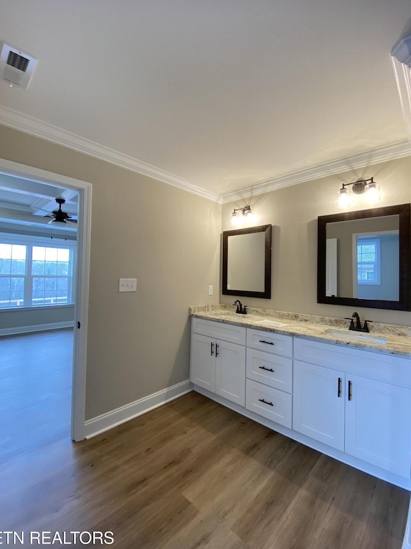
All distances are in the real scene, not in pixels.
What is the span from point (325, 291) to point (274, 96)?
1721mm

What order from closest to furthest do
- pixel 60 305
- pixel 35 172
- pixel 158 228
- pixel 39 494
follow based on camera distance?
pixel 39 494 → pixel 35 172 → pixel 158 228 → pixel 60 305

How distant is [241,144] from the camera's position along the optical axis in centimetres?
208

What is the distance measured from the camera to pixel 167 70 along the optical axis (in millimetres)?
1355

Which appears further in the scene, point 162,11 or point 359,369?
point 359,369

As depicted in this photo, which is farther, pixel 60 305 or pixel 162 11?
pixel 60 305

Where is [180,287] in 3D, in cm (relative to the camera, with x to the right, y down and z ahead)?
(-28, 15, 291)

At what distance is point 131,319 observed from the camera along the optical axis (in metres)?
2.44

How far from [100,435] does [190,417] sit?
801 millimetres

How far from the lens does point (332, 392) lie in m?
1.86

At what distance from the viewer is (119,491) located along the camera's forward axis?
1.62m

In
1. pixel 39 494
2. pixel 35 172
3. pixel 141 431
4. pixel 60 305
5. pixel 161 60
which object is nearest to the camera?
pixel 161 60

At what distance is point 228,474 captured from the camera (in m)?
1.77

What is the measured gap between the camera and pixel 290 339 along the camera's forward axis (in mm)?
2095

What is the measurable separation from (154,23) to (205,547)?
2.51 meters

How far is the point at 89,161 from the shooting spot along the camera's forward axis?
7.06 feet

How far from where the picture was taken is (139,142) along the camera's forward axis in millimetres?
2100

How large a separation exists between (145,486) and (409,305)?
7.68 feet

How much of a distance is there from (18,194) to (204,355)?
4.20 meters

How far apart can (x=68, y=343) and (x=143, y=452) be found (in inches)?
157

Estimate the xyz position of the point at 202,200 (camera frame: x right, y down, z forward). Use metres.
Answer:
(-0.04, -0.93, 3.14)

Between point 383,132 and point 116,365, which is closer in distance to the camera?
point 383,132

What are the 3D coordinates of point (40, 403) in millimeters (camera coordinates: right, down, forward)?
(-1746, 1365, 2693)
